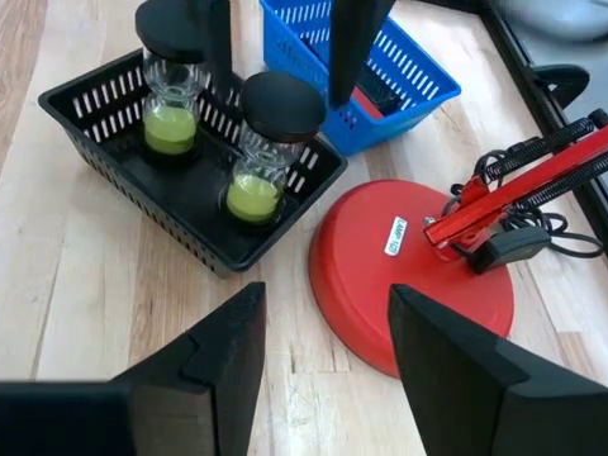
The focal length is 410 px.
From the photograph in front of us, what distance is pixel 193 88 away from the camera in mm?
244

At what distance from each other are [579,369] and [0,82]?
1.548 feet

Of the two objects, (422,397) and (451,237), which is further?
(451,237)

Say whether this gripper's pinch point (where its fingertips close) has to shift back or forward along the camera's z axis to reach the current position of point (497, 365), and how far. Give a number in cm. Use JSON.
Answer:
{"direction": "back", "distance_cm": 4.5}

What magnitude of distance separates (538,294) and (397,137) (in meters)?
0.18

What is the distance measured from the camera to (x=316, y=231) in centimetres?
29.6

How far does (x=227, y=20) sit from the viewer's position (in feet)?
0.57

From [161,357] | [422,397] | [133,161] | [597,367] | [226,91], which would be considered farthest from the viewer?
[597,367]

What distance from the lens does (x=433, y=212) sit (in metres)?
0.31

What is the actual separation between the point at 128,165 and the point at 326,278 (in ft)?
0.51

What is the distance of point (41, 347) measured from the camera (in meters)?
0.21

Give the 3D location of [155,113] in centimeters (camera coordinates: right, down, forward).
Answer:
(-9.4, -7.2, 25.6)

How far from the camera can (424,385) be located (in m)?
0.08

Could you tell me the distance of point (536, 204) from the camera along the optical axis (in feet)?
0.74

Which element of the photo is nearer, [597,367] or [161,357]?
[161,357]

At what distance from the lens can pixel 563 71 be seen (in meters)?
0.47

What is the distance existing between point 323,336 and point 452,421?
0.19m

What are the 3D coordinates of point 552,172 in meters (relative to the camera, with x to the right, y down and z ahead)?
(0.136, -0.030, 0.229)

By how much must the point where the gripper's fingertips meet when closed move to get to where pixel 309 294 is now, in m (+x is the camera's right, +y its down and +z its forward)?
(-0.003, 0.025, 0.166)

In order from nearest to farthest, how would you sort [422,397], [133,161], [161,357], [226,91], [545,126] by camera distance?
[161,357], [422,397], [226,91], [133,161], [545,126]

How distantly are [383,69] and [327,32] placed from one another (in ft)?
0.23

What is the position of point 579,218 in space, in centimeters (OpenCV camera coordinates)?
(26.4, -0.9, 40.2)

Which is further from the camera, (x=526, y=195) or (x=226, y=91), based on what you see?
(x=526, y=195)

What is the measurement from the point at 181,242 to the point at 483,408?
221 mm

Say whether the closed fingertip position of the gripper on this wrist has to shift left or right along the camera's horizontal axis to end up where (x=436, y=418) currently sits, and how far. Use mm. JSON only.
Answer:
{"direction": "right", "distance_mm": 19}

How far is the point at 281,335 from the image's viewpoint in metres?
0.26

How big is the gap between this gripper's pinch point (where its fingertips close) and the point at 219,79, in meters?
0.12
